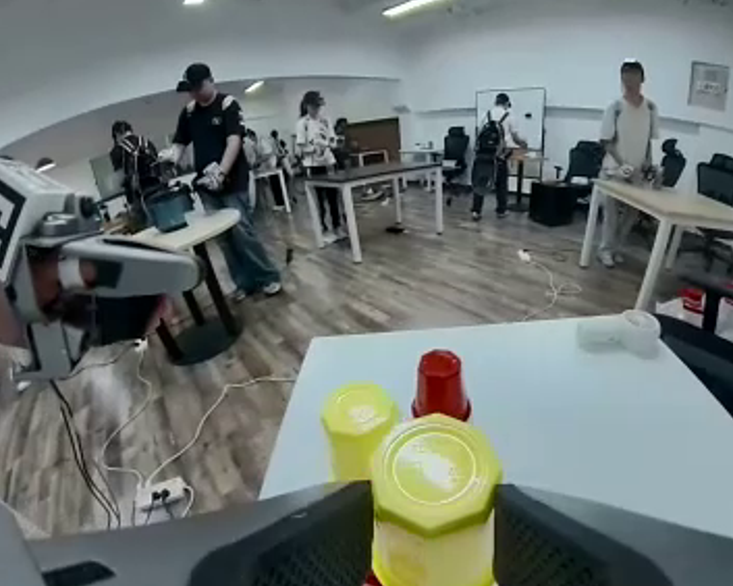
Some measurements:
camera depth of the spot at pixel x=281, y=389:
160 cm
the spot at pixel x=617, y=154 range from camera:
192 cm
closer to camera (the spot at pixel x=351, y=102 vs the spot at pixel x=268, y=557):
the spot at pixel x=268, y=557
